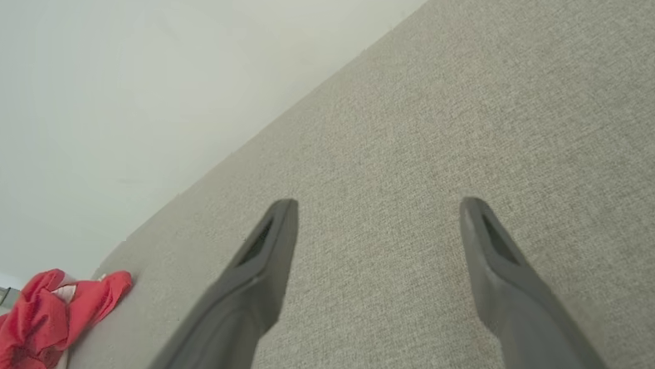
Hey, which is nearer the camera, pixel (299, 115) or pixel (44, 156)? Of pixel (299, 115) and pixel (44, 156), the camera is closer to pixel (299, 115).
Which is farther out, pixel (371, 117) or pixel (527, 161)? Of the pair pixel (371, 117) and pixel (527, 161), the one farther out is pixel (371, 117).
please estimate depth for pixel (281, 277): The distance from the camera to pixel (281, 277) comes out to 9.3 centimeters.
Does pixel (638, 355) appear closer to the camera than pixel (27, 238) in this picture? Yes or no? yes
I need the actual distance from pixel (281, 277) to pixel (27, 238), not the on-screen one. The 3D distance between pixel (281, 277) and pixel (27, 238) comes to 100.3 centimeters.
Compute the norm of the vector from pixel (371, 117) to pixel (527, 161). A straight line from pixel (371, 117) to pixel (527, 161) would be 13.3 centimeters long.
